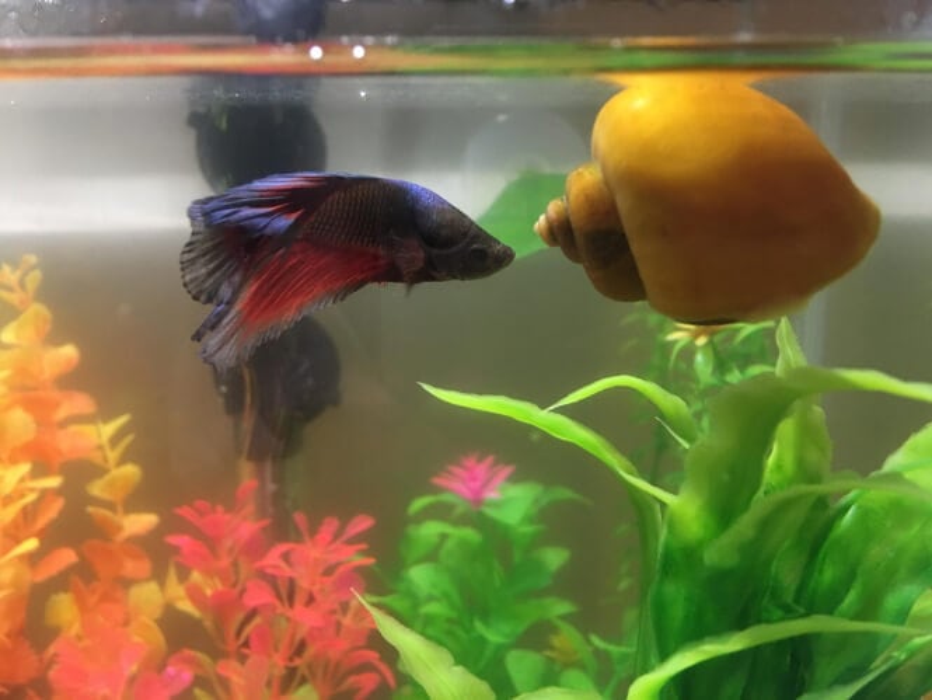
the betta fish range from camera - 7.7 inches.
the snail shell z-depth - 7.3 inches.
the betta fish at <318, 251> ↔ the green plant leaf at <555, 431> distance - 2.1 inches.
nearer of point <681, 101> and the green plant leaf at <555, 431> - Point <681, 101>.
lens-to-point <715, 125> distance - 7.3 inches.
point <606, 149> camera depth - 7.5 inches.
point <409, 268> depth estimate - 7.8 inches.
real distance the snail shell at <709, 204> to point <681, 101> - 0.6 inches.
